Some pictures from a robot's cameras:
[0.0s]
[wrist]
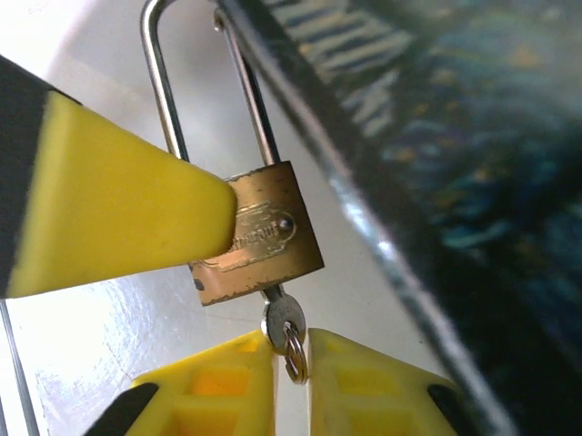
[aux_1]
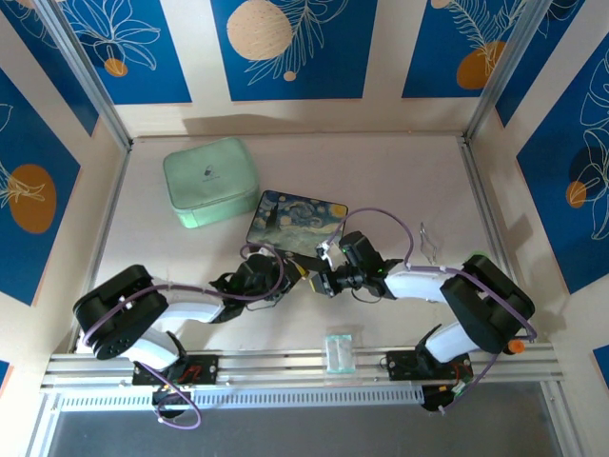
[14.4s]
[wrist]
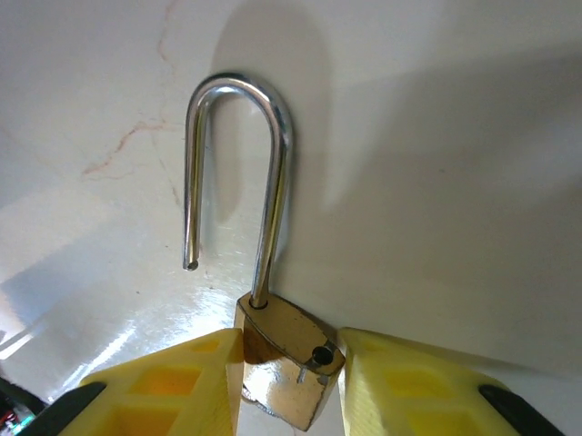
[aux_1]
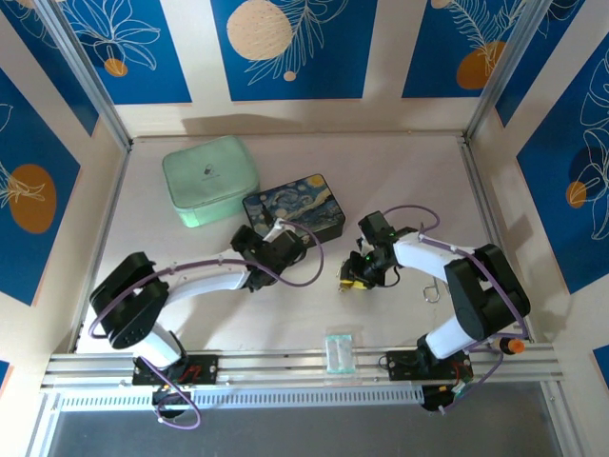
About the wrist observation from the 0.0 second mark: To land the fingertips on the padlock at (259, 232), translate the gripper 8 mm to the left, 34 mm up and 1 mm back.
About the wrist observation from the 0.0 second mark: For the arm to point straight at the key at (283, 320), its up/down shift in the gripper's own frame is 11 mm up.
